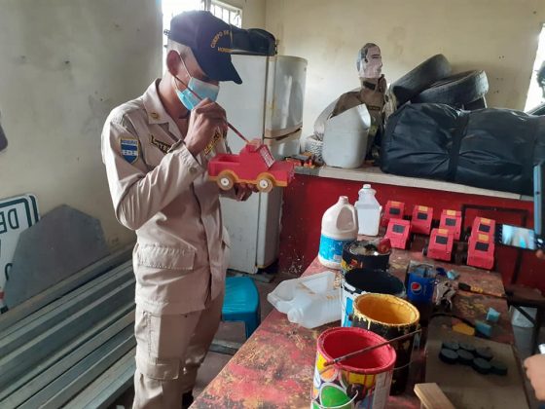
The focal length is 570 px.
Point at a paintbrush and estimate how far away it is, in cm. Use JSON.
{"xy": [367, 350], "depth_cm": 122.5}
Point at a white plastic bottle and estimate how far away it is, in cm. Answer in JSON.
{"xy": [337, 232], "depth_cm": 191.3}
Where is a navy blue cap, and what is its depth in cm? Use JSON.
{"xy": [205, 43], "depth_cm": 165.5}
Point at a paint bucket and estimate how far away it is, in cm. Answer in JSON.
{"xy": [389, 328], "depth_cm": 129.2}
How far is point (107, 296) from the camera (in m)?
2.549
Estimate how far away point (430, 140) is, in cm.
283.4
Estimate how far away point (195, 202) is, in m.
1.770
